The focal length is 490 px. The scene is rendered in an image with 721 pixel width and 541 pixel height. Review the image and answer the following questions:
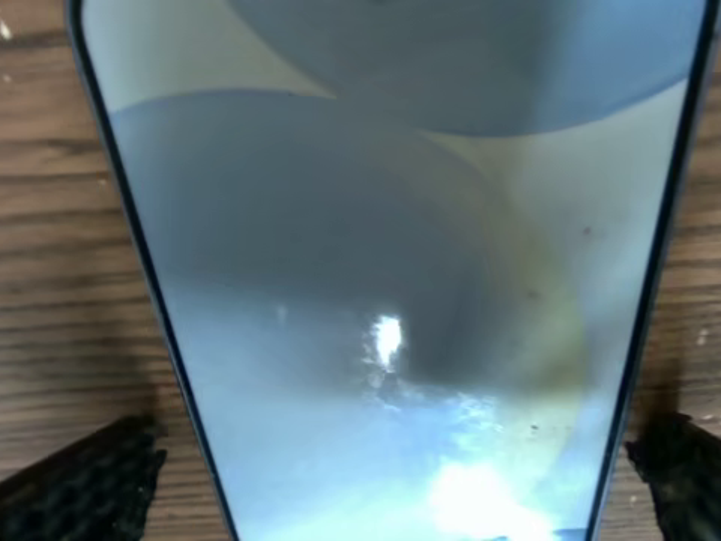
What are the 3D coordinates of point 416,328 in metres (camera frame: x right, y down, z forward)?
(0.009, 0.010, 0.081)

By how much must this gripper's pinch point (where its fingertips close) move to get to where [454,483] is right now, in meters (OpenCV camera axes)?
(0.015, 0.009, 0.001)

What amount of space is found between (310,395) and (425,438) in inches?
0.92

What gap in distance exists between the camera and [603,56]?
0.06 meters

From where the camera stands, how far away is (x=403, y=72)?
64 mm

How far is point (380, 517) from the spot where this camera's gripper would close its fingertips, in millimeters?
20

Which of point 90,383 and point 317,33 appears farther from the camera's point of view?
point 90,383

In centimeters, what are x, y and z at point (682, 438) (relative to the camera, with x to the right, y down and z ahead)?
(5.2, 2.7, 7.6)

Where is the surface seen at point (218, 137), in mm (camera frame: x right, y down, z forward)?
(-20, -19, 70)

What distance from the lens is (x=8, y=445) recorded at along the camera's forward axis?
108mm

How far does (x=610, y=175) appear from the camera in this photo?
0.224 feet

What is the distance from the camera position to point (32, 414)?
10.3 centimetres

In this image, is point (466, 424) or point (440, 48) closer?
point (440, 48)

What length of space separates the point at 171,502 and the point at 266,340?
57 millimetres

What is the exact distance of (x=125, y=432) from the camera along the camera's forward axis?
0.307 ft

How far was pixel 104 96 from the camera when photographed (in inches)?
2.71

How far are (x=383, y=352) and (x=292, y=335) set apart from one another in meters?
0.02

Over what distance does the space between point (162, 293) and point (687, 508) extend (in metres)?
0.09

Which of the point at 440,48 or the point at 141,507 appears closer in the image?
the point at 440,48

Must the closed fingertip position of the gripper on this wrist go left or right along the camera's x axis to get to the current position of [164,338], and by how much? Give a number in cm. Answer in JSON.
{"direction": "left", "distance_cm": 4.0}

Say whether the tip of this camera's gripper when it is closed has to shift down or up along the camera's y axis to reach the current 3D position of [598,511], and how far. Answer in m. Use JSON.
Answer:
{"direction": "down", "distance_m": 0.017}

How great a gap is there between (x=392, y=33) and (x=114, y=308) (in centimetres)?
6.6

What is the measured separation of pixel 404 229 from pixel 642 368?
0.05m

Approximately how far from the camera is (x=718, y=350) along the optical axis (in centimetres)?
8.2

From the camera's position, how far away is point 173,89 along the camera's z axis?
0.07m
